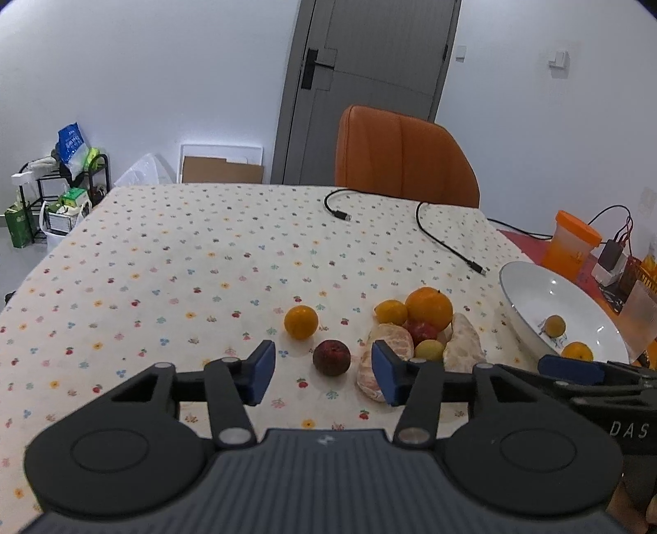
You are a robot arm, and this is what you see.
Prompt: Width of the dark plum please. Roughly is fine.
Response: 3 cm.

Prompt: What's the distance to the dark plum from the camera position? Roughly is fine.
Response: 20 cm.

